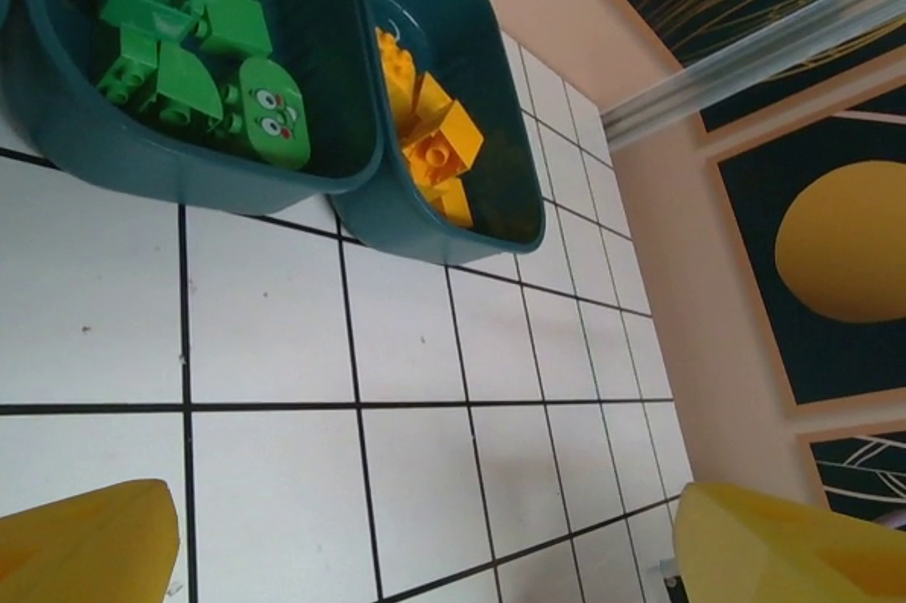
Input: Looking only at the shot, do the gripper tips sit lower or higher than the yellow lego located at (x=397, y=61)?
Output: lower
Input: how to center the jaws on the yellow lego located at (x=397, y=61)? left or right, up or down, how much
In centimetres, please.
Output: 1.6 centimetres to the left, 3.4 centimetres up
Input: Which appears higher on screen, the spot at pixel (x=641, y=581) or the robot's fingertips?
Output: the robot's fingertips
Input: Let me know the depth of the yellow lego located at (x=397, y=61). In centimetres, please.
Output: 38.2 centimetres
